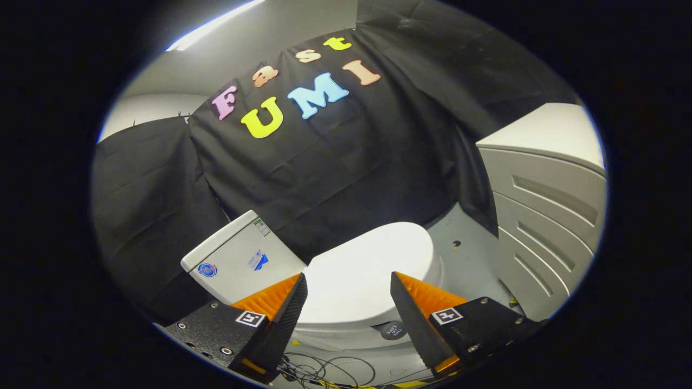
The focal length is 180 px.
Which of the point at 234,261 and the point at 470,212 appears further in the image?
the point at 470,212

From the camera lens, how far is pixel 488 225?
0.689 meters

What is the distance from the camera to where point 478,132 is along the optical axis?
659mm

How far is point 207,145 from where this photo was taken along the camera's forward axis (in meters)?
1.022

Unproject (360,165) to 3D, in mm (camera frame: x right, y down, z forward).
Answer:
(55, -255, 1063)

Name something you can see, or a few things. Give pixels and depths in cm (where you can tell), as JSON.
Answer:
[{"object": "pale ribbed cabinet", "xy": [546, 216]}, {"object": "tank", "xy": [238, 259], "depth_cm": 39.3}, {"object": "toilet lid", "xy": [367, 270]}]

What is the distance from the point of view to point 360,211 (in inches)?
44.09

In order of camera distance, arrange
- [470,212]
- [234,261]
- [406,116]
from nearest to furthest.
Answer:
[234,261] < [470,212] < [406,116]

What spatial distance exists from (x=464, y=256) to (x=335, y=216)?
0.795 metres

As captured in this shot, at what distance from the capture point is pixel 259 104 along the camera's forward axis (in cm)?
102.7

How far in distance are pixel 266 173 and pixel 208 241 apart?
84.8 centimetres

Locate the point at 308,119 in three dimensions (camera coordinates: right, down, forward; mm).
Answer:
(-282, -621, 1026)

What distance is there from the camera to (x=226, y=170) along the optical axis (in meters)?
1.054

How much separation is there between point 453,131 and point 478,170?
31.8 centimetres

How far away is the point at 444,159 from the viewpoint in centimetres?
103.8

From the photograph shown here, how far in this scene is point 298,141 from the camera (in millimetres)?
1056

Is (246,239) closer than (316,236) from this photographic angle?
Yes

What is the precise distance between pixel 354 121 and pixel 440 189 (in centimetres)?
76.9
